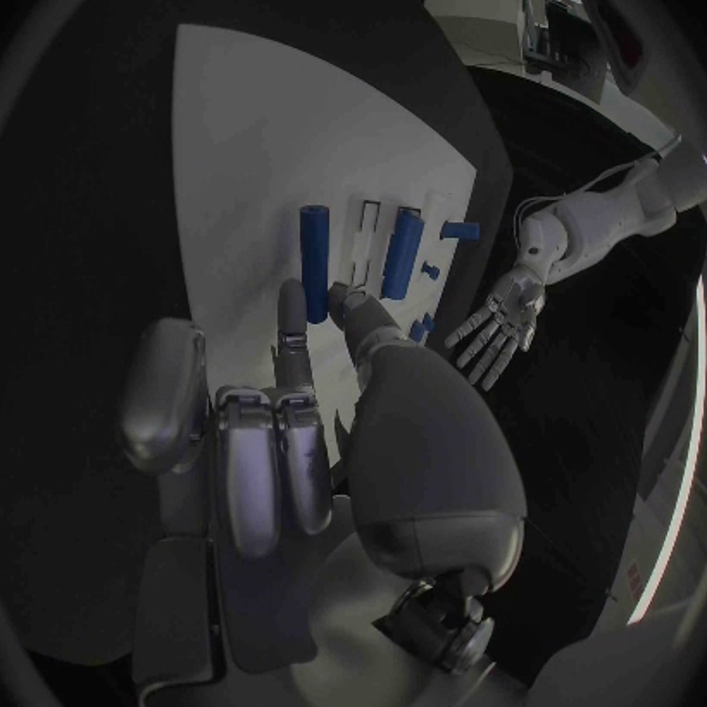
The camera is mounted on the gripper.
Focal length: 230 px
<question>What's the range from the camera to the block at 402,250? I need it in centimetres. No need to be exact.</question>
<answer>about 18 cm</answer>
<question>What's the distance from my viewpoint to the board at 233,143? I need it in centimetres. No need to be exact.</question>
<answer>about 9 cm</answer>
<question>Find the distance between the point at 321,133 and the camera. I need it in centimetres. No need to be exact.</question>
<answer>about 12 cm</answer>
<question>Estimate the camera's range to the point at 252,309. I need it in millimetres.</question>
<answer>about 136 mm</answer>
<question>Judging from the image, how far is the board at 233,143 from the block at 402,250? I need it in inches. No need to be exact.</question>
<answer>about 5 in</answer>
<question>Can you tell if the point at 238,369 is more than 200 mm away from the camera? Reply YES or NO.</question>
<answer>NO</answer>
